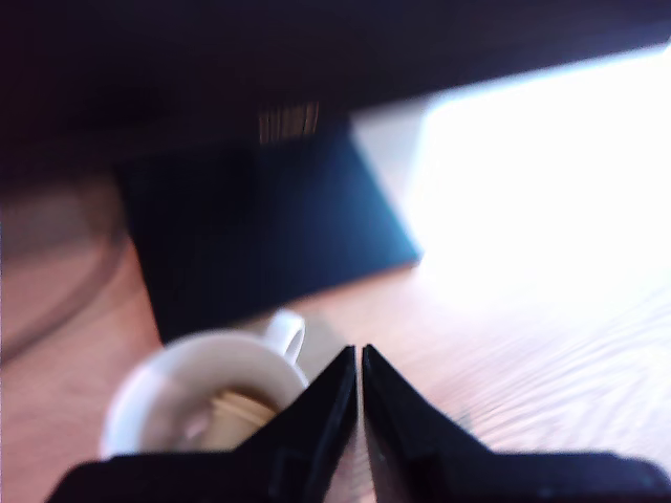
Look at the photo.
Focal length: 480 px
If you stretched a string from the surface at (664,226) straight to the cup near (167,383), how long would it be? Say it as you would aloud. three hundred ninety-seven millimetres
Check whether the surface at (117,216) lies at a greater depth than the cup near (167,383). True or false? true
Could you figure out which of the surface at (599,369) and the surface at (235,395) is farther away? the surface at (599,369)
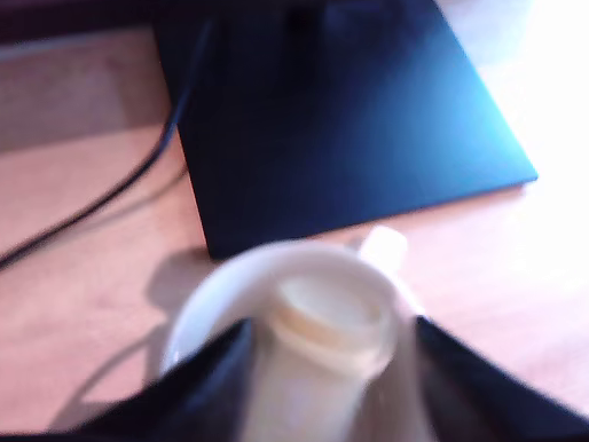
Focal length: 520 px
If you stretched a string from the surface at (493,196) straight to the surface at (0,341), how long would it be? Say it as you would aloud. two hundred fifty-two millimetres
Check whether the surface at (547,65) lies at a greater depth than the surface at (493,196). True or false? true
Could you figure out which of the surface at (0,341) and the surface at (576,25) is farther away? the surface at (576,25)
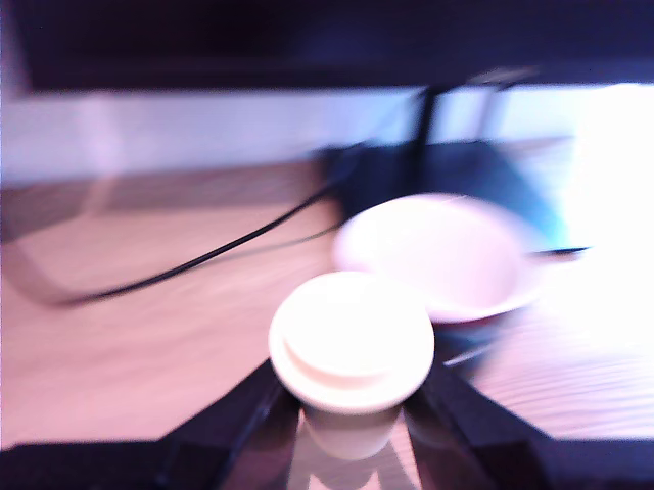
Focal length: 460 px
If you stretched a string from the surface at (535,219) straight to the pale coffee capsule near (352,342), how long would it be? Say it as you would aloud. three hundred thirty-eight millimetres
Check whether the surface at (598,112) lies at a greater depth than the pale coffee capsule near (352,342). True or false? true
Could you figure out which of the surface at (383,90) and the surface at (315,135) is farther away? the surface at (315,135)
